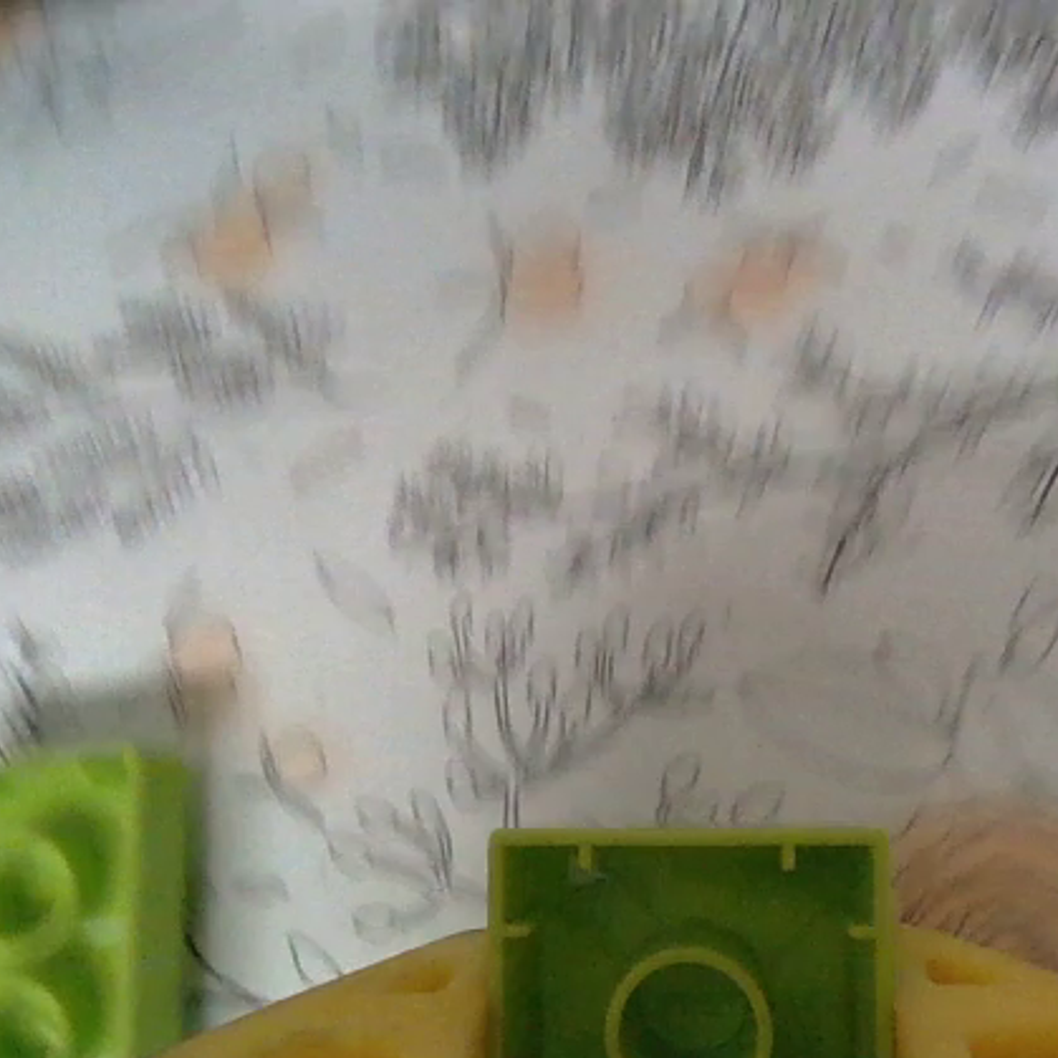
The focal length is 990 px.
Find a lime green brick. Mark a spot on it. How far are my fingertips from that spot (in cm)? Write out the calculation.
Where the fingertips would meet: at (686, 980), depth ≈ 9.3 cm
Lime green brick: at (693, 978), depth ≈ 8.2 cm
Ahead = object depth - fingertip depth = 8.2 - 9.3 = -1.1 cm
Right of the fingertips ≈ 0.0 cm
Down from the fingertips ≈ -0.5 cm
Total distance = √(ahead² + right² + down²) = √((-1.1)² + 0.0² + (-0.5)²) = 1.2 cm
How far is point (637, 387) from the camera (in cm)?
13.0
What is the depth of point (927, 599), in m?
0.120
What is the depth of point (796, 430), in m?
0.126
